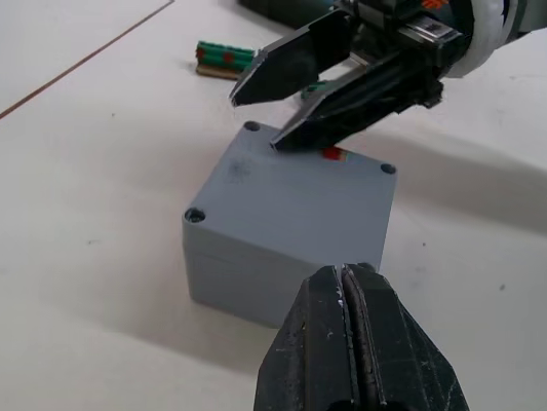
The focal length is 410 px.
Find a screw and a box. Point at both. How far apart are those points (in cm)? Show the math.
Screw: pixel (194, 215), depth ~ 15.2 cm
Box: pixel (274, 216), depth ~ 15.6 cm
Offset in the image plane ~ 3.0 cm
Depth offset = 15.6 - 15.2 = 0.4 cm
Straight-line distance = sqrt(offset in the image plane**2 + depth offset**2) = sqrt(3.0**2 + 0.4**2) = 3.0 cm
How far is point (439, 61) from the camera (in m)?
0.175
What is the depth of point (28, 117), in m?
0.244
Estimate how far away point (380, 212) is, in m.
0.167
